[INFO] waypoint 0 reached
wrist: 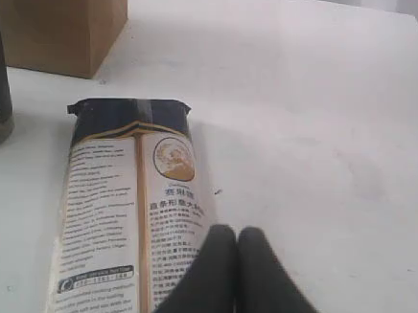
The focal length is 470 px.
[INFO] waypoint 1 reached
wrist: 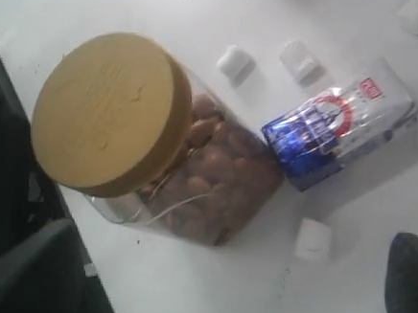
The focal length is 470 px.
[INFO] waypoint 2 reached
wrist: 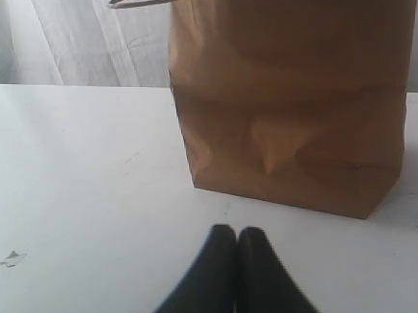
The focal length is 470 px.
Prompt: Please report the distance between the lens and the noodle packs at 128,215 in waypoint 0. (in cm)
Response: 29.6 cm

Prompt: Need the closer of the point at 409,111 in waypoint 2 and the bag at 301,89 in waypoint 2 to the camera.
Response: The bag at 301,89 in waypoint 2

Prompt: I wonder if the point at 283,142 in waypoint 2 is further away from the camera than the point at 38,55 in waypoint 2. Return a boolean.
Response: False

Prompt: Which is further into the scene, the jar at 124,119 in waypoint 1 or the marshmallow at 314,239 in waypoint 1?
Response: The marshmallow

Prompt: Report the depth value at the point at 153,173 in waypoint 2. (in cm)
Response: 64.2 cm

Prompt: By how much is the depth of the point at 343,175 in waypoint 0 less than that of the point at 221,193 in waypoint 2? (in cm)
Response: 17.1 cm

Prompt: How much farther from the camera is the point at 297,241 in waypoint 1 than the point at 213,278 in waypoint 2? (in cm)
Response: 25.1 cm

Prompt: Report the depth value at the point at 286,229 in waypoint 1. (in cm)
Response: 35.5 cm

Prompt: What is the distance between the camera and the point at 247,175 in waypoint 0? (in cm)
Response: 37.3 cm

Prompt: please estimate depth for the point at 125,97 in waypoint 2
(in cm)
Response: 97.3 cm

